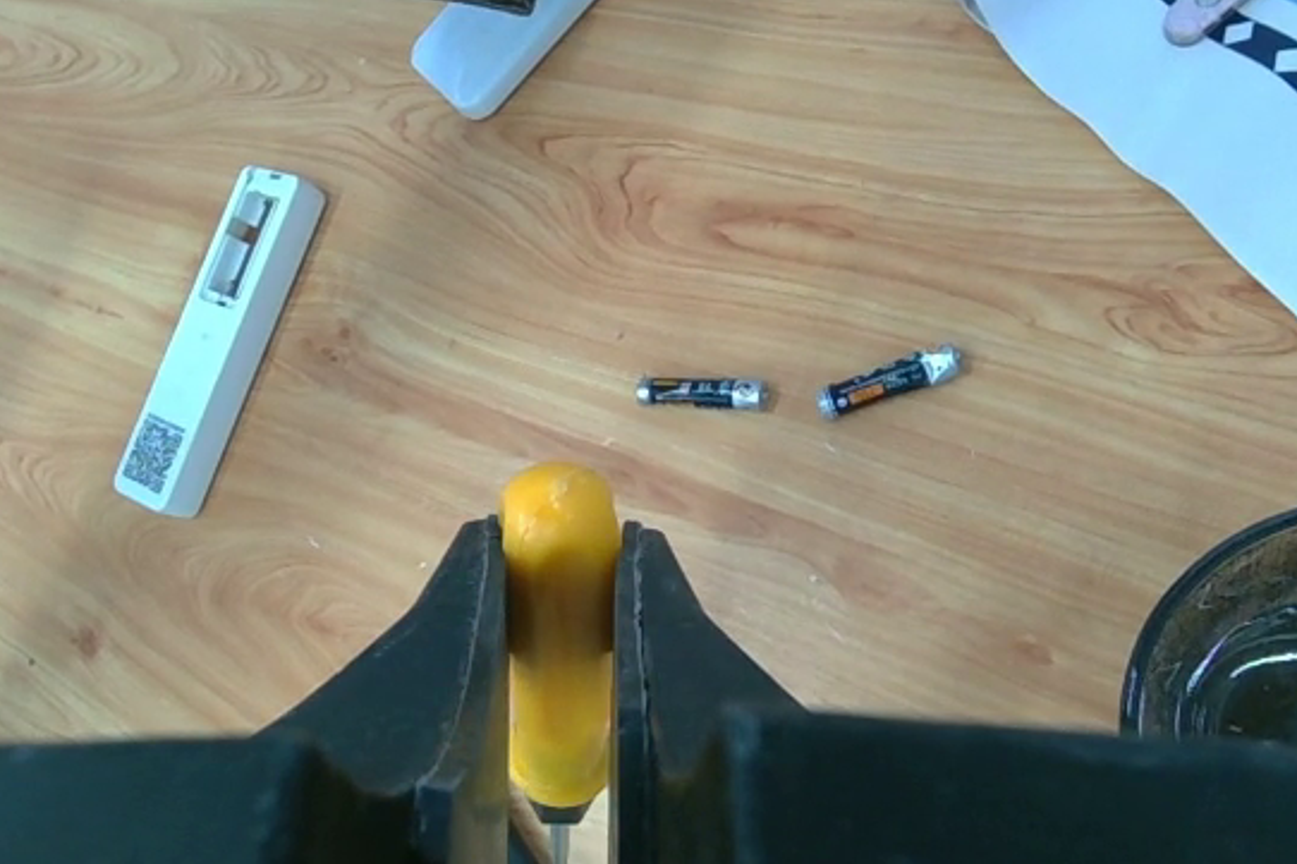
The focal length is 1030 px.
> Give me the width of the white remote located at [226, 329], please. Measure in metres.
approx. 0.04 meters
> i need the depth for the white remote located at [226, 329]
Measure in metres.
approx. 0.42 meters
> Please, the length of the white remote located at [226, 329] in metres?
approx. 0.15 meters
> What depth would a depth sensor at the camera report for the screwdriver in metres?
approx. 0.13 meters
